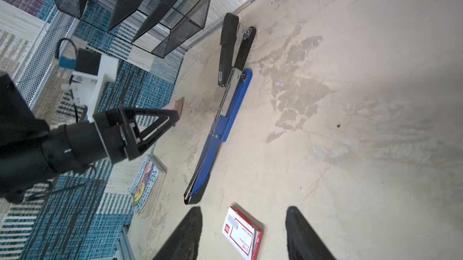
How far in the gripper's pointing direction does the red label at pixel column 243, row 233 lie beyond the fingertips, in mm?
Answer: Close to 93 mm.
